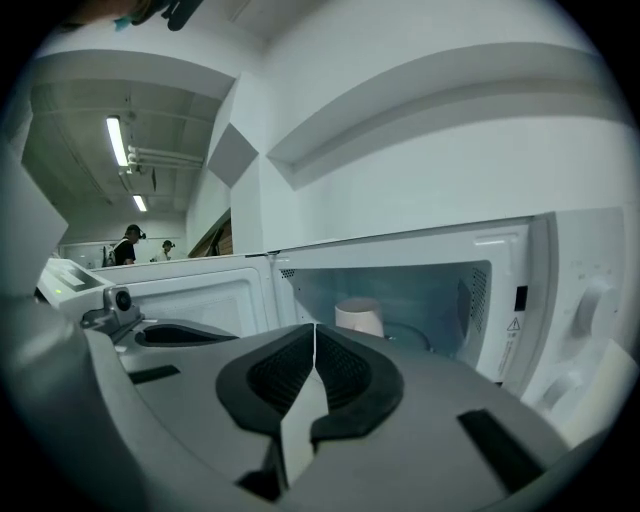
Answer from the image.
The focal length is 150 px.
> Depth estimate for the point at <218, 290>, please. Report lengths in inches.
~7.8 inches
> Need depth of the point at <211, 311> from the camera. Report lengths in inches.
~7.4 inches
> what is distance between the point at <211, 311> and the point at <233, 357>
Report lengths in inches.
~7.3 inches
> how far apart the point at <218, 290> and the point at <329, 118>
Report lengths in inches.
~24.4 inches
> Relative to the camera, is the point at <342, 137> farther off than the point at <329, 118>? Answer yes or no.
yes
